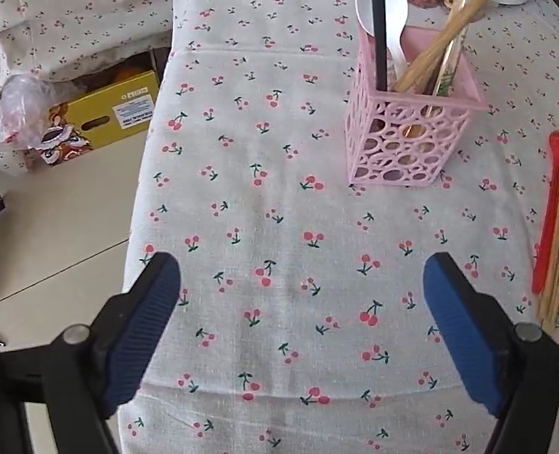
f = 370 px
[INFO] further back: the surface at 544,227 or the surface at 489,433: the surface at 544,227
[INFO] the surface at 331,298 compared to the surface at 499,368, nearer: the surface at 499,368
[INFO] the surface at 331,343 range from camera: 23cm
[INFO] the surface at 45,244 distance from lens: 57cm
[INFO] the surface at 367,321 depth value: 23cm
